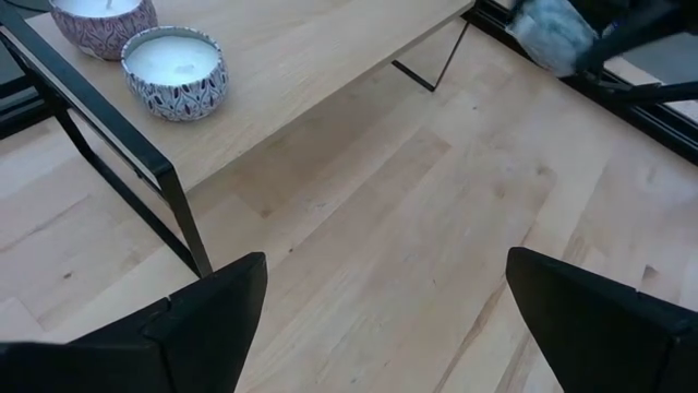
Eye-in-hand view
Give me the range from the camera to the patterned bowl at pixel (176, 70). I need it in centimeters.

about 22.8 cm

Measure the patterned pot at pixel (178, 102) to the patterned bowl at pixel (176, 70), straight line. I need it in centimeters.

about 2.5 cm

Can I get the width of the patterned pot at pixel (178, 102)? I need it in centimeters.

about 6.0 cm

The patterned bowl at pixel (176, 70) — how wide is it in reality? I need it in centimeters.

about 6.0 cm

